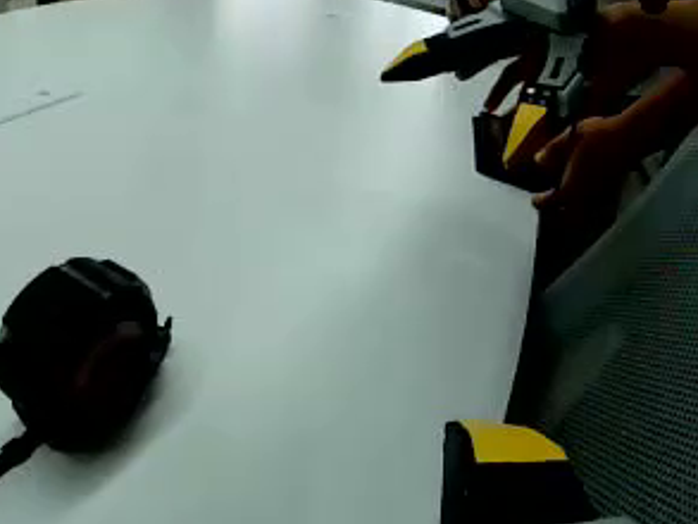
Estimate depth: the spot at pixel column 370, row 27. Use cm. -> 110.2 centimeters.
What's the camera-distance offset of the spot at pixel column 234, row 310 beyond the tape measure at pixel column 79, row 351? Use cm. -> 13.2 centimeters.
I need the depth offset of the spot at pixel column 246, row 248 relative to the spot at pixel column 372, row 382, please. Use cm. -> 7.1 centimeters.
